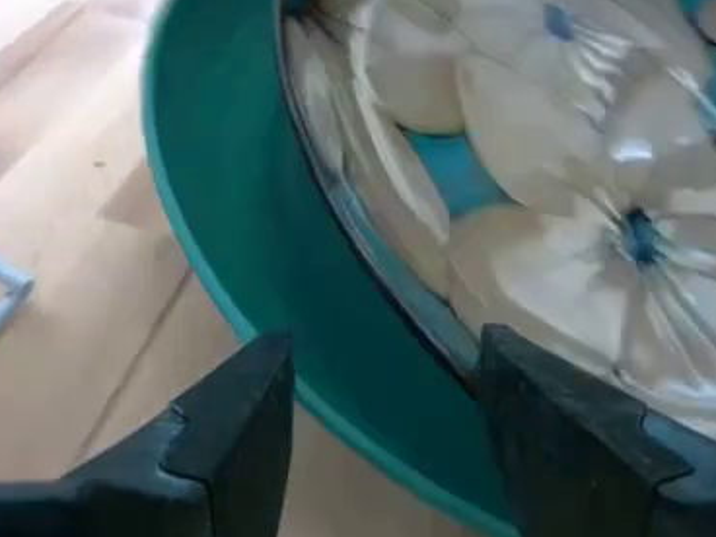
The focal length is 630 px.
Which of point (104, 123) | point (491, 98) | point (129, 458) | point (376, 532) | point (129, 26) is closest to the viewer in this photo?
point (129, 458)

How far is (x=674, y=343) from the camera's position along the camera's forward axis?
158mm

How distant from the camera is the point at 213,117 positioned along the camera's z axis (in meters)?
0.18

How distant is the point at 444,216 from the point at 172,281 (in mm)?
94

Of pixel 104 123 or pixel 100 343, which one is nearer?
pixel 100 343

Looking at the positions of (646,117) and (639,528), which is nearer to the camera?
(639,528)

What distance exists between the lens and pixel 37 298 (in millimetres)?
189

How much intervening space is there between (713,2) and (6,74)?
27.9 cm

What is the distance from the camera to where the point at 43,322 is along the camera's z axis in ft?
0.60

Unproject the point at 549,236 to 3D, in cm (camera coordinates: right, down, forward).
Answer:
(4.8, -0.8, 16.0)

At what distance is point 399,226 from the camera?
5.37 inches

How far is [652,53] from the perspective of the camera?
0.679 ft

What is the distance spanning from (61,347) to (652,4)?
0.22m

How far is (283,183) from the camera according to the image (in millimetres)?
180

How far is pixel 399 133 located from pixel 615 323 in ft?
0.23

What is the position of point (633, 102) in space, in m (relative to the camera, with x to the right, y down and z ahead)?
(0.084, -0.051, 0.194)

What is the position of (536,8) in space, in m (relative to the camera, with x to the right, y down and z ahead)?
(0.056, -0.082, 0.197)

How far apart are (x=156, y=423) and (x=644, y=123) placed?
17.5 cm

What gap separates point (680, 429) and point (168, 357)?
140mm

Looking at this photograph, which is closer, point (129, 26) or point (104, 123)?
point (104, 123)

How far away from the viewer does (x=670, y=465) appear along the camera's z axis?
0.06 metres

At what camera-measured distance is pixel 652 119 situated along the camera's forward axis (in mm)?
194

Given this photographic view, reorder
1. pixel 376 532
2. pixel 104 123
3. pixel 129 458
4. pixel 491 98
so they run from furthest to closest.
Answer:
pixel 104 123
pixel 491 98
pixel 376 532
pixel 129 458
